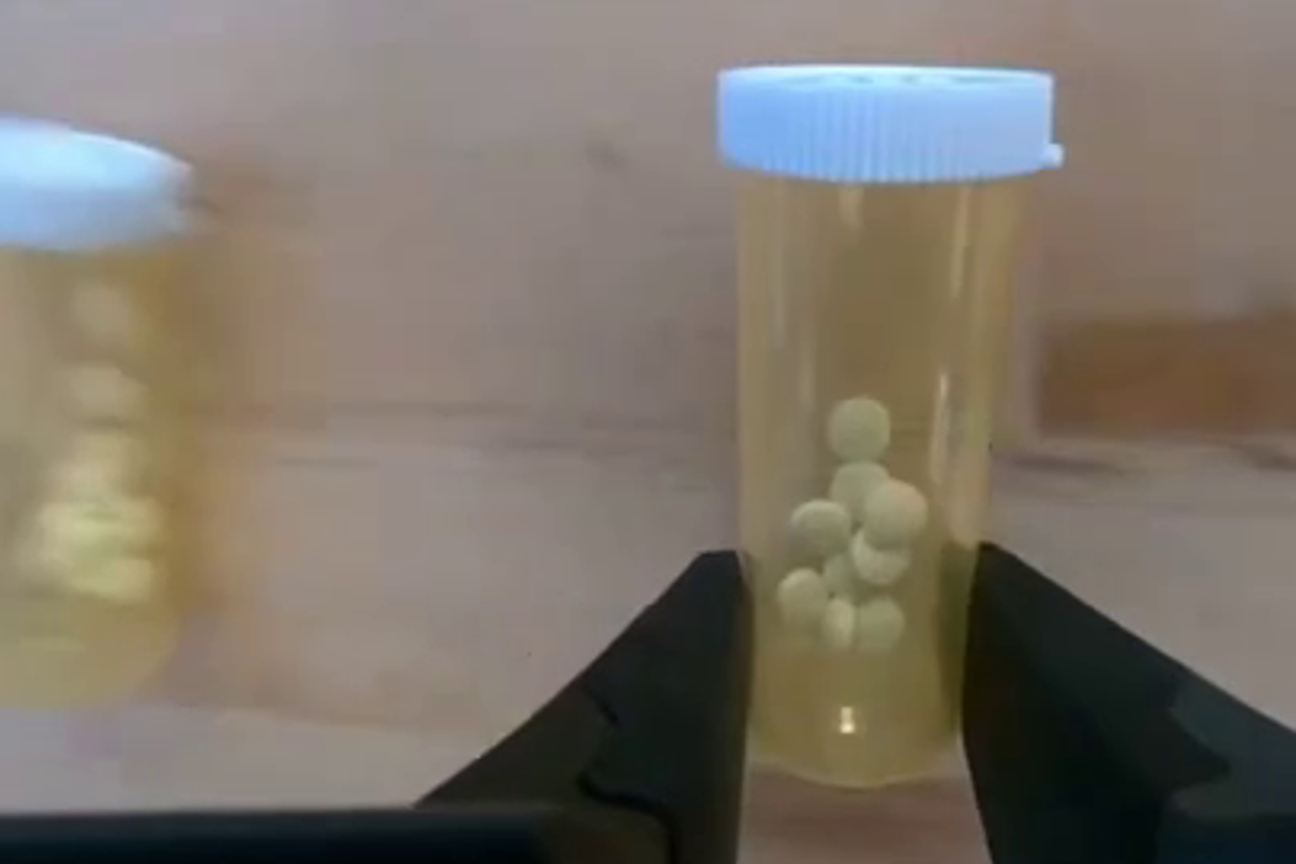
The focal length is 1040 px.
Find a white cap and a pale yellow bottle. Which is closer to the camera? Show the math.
White cap: pixel (824, 123), depth ≈ 8.0 cm
Pale yellow bottle: pixel (43, 206), depth ≈ 10.7 cm
Compare the depths: 8.0 < 10.7
Closer: white cap
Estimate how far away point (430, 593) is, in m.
0.130
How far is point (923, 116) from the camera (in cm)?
7.8
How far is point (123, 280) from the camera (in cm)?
11.8
